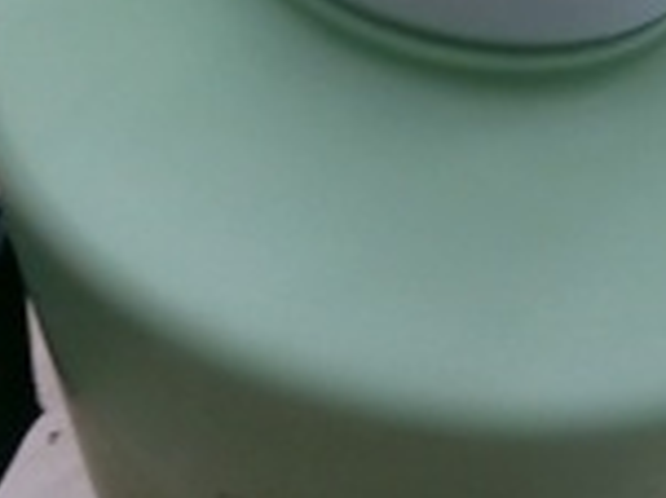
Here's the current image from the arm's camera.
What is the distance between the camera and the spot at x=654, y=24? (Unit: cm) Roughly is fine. 6 cm
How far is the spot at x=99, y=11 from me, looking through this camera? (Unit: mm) 63 mm
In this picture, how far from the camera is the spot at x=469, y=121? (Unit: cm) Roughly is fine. 6 cm
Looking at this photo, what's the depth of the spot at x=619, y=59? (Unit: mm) 61 mm
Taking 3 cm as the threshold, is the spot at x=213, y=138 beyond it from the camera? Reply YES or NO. YES
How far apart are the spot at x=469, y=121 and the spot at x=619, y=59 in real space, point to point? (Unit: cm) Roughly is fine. 1 cm
